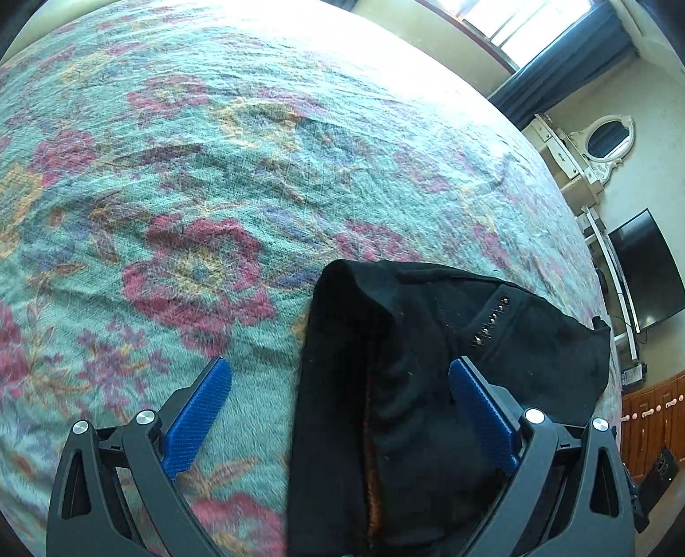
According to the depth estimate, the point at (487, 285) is 199 mm from the camera.
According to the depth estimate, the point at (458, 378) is 100 mm from the camera.
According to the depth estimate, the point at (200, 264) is 112 mm from the camera.
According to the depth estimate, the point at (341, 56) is 328 mm from the camera.
